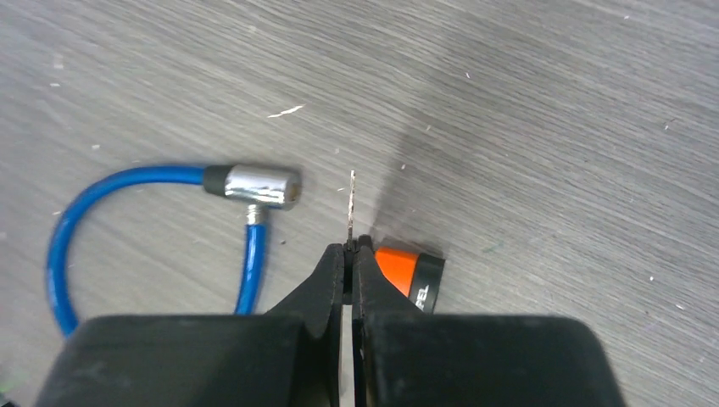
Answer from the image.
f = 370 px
[request] Could you work out the distance between the surface at (686, 37) and the surface at (536, 272), in cm? Round it.
[reply] approximately 14cm
[request] What's the 3D distance the surface at (416, 342) to the surface at (512, 263), in cm? Round it.
[reply] approximately 21cm
[request] Say which is more distant from the camera: the surface at (686, 37) or the surface at (416, 342).
[reply] the surface at (686, 37)
[request] Work out how far the surface at (443, 279) is from the surface at (629, 114). (Unit: cm) Round it.
[reply] approximately 14cm
[request] What's the depth of the surface at (629, 114) in this frame, in cm? Round it.
[reply] approximately 19cm
